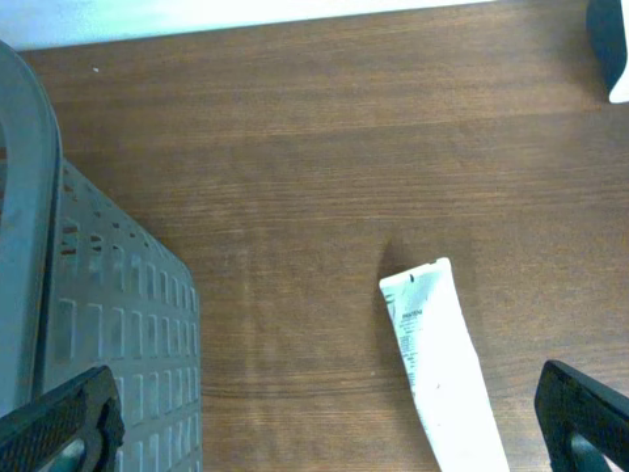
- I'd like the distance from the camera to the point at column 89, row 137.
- Approximately 50.3 centimetres.
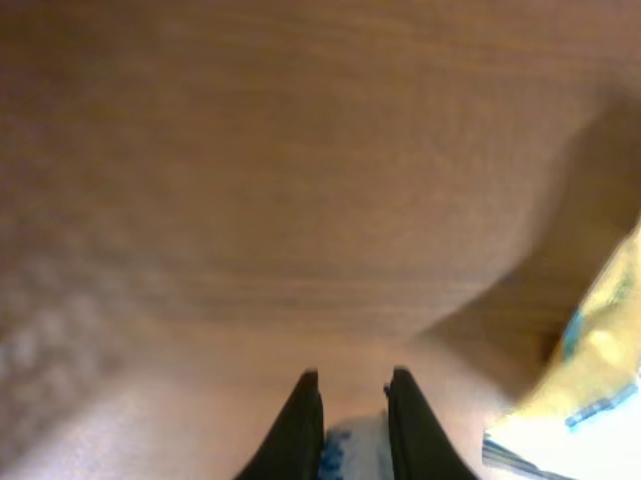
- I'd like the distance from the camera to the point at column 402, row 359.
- Approximately 29.2 centimetres.
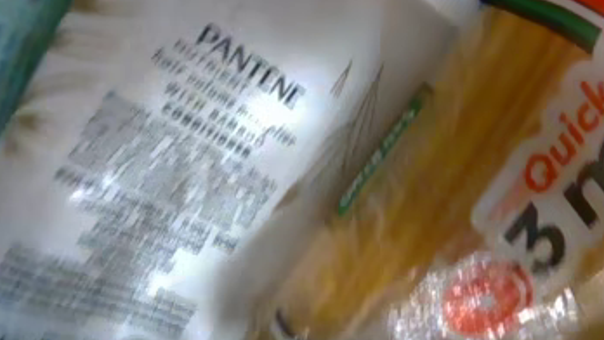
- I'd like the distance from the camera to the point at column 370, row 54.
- Approximately 12.0 centimetres.
